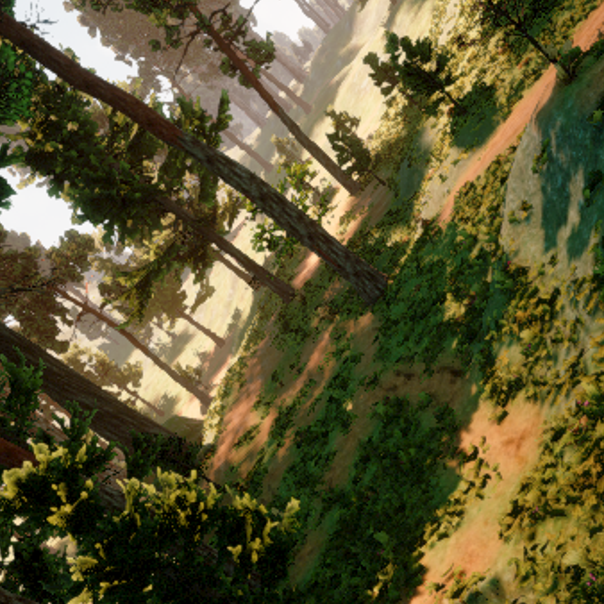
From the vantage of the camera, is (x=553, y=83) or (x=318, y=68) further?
(x=318, y=68)

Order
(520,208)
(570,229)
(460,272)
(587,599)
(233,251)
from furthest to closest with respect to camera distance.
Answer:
1. (233,251)
2. (460,272)
3. (520,208)
4. (570,229)
5. (587,599)

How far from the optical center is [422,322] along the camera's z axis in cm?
1568

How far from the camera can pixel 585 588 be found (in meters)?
6.01

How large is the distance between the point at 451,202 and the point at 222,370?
35.0m

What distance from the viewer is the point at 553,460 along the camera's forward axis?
7728 millimetres

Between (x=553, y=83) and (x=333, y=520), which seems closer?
(x=553, y=83)

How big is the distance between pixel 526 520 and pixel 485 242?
7344 millimetres

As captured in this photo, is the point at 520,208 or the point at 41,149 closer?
the point at 520,208

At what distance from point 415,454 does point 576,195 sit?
5.72 meters

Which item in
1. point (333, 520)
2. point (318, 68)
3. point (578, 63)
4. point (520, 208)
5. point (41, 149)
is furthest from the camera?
point (318, 68)

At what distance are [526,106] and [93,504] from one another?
1518 cm

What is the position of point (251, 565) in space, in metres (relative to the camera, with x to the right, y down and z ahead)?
(-0.71, 3.84, 7.93)

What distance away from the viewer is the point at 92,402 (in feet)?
80.4

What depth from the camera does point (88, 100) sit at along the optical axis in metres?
29.7

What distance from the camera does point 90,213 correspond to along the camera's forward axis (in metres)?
25.7

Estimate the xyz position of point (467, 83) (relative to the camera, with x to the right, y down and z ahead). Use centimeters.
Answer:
(612, -778, 2157)

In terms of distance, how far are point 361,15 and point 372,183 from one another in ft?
172

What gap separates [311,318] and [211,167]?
883 cm

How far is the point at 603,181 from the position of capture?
847 centimetres

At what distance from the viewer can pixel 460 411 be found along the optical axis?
11306mm

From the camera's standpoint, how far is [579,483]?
6886 millimetres

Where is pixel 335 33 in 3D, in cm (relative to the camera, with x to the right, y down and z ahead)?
(504, -3622, 8368)
